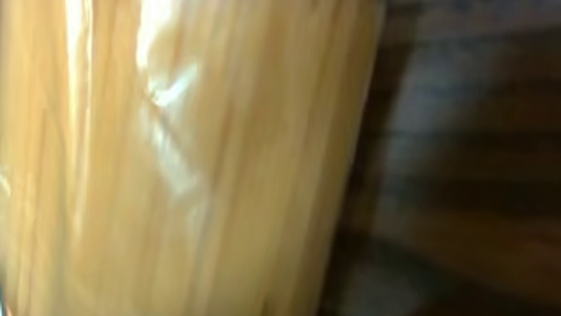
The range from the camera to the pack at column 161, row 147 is 7.7 cm.
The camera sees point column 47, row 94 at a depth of 7.9 cm.
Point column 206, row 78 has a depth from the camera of 7.6 cm.
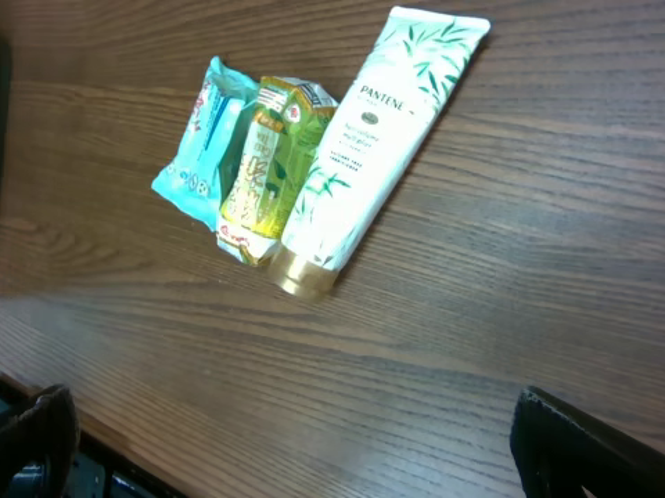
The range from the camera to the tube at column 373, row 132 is 30.1 cm.
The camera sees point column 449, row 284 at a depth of 31.5 cm.
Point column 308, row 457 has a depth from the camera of 35.7 cm.
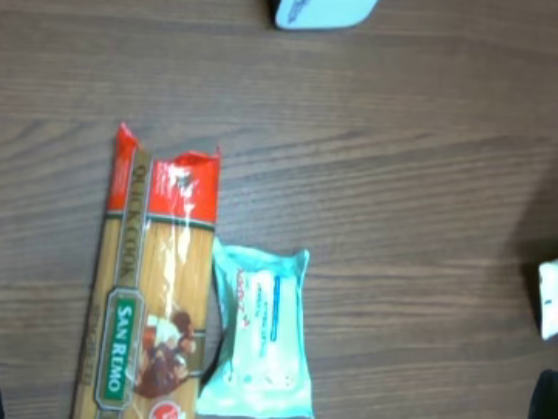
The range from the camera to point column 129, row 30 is 40.7 cm.
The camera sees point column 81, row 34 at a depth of 39.5 cm.
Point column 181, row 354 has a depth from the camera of 33.9 cm.
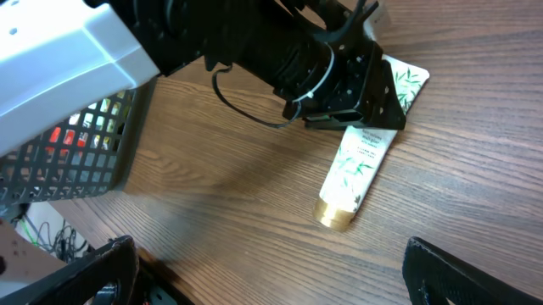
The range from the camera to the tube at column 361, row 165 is 32.5 cm.
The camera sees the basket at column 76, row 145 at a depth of 50.1 cm.
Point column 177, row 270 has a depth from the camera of 49.1 cm.
